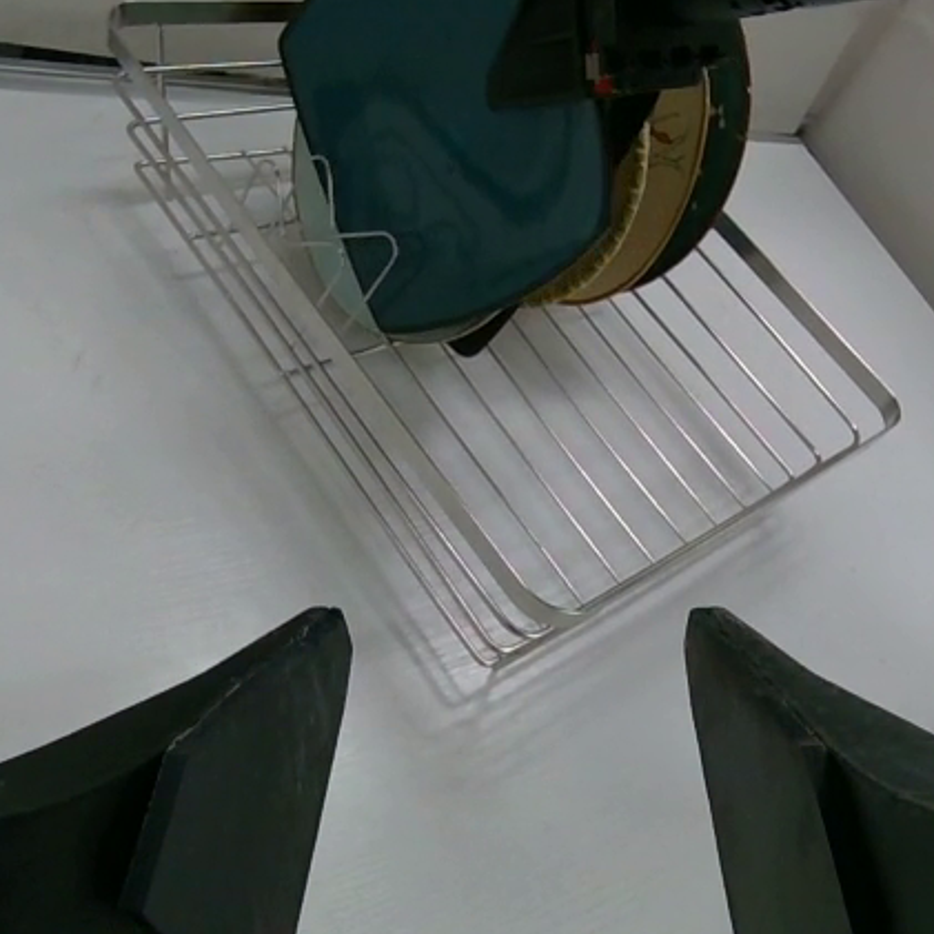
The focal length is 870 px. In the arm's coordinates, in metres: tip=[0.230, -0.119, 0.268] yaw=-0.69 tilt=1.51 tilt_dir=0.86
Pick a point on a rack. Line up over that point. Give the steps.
Rack: at (537, 475)
Spot straight below the gripper: (291, 920)
Error right in the image ≈ 0.104 m
Error up in the image ≈ 0.258 m
Image right, in the arm's axes = (cos(yaw), sin(yaw)) = (cos(-0.69), sin(-0.69)) = (0.771, -0.637)
Image up, in the arm's axes = (-sin(yaw), cos(yaw)) = (0.637, 0.771)
Move = error right * image right + error up * image up = 0.104 * (0.771, -0.637) + 0.258 * (0.637, 0.771) = (0.245, 0.133) m
Target = tip + move = (0.230, -0.119) + (0.245, 0.133) = (0.475, 0.014) m
Length of the move = sqrt(0.245^2 + 0.133^2) = 0.279 m
Already lined up (within 0.02 m)? 0.279 >= 0.02, so no
